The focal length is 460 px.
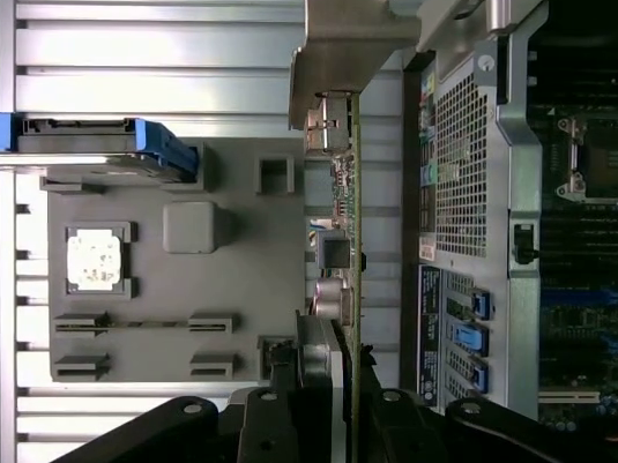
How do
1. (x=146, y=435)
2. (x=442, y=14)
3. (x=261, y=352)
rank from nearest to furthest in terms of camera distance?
(x=146, y=435)
(x=442, y=14)
(x=261, y=352)

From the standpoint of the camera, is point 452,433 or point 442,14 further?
point 442,14

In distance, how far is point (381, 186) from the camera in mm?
394

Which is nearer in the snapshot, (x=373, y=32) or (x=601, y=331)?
(x=373, y=32)

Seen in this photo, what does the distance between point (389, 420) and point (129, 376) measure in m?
0.342

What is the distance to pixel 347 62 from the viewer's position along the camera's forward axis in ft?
0.378

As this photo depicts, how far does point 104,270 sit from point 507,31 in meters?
0.330

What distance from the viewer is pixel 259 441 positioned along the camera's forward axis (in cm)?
8.6

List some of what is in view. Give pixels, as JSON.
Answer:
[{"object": "gpu", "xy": [350, 236]}]

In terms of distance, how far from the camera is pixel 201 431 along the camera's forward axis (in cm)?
9.6

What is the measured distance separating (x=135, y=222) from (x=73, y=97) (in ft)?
0.402

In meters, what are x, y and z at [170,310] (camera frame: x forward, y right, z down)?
(0.385, -0.118, 0.067)

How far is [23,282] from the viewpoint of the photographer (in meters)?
0.386

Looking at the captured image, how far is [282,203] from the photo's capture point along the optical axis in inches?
15.31

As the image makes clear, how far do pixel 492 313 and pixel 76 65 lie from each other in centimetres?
38.0

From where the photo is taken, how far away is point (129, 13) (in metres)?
0.385

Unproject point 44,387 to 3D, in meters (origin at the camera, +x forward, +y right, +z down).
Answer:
(0.391, -0.233, 0.137)

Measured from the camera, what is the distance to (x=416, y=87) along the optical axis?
377 mm
